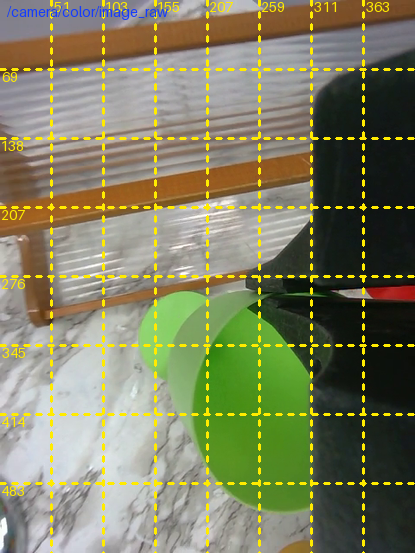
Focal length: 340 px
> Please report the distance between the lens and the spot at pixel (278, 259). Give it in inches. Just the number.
4.0
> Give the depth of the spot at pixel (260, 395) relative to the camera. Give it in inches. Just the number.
6.7
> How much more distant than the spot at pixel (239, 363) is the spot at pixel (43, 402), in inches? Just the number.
6.3
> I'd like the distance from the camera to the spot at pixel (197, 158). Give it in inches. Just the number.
16.0
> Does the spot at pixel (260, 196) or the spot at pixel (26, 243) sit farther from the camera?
spot at pixel (260, 196)
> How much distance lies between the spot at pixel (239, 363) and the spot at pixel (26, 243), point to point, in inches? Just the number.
10.2
